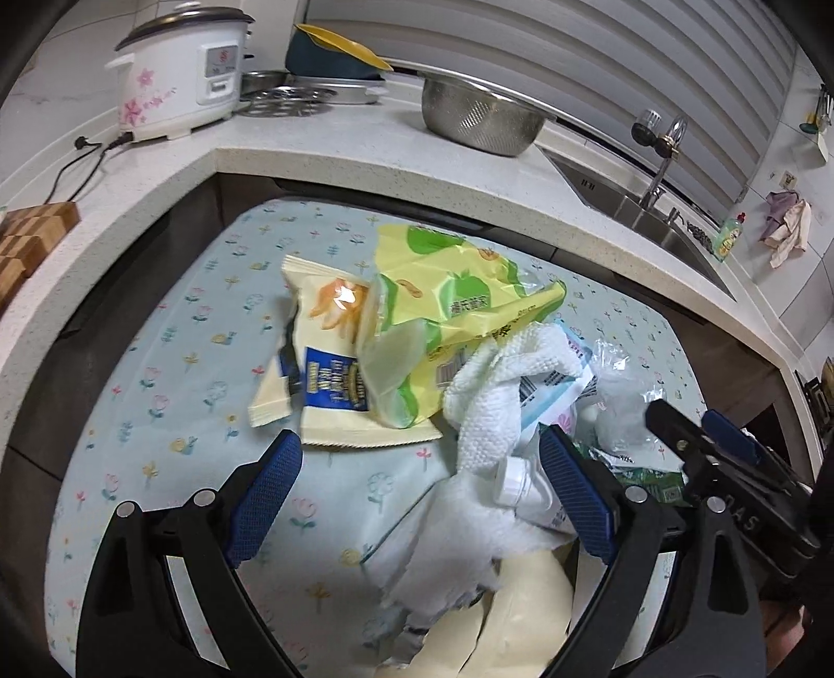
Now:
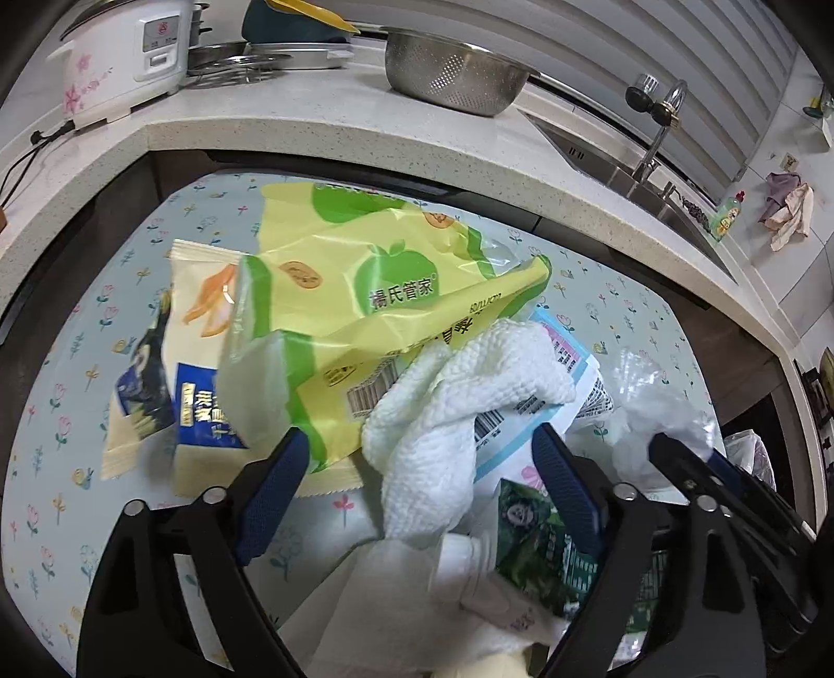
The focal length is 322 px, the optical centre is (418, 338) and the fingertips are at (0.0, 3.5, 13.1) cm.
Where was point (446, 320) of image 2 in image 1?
[502, 321]
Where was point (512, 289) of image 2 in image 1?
[541, 303]
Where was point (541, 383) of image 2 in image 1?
[561, 359]
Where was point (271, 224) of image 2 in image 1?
[383, 252]
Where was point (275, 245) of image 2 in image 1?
[388, 268]
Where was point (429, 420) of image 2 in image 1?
[496, 378]
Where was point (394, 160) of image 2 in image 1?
[441, 200]
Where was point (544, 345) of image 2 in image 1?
[562, 337]
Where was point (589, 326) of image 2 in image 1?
[595, 336]
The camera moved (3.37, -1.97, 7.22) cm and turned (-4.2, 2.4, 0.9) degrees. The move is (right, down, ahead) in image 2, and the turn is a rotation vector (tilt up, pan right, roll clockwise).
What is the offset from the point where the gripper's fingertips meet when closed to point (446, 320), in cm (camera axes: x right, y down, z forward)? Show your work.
Match in image 1: (502, 321)
Lens distortion: too large to triangulate
Estimated depth ~ 11.8 cm
Right of the camera = (x - centre x) * depth / focal length = (446 - 418) * 11.8 / 322 = 1.0 cm
Down from the camera = (y - centre y) * depth / focal length = (320 - 338) * 11.8 / 322 = -0.7 cm
Offset = (right, down, depth) - fingertips = (1.0, -0.7, 11.8) - (0.0, 3.5, 13.1) = (1.0, -4.2, -1.3) cm
Would closing now pinch that exact spot? no
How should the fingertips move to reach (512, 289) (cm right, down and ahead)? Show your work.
Match in image 1: (541, 303)
Lens distortion: too large to triangulate
Estimated depth ~ 14.0 cm
Right of the camera ~ 4.3 cm
Down from the camera ~ -2.2 cm
Offset = (right, down, depth) - fingertips = (4.3, -2.2, 14.0) - (0.0, 3.5, 13.1) = (4.3, -5.7, 0.9) cm
Would closing now pinch that exact spot? no
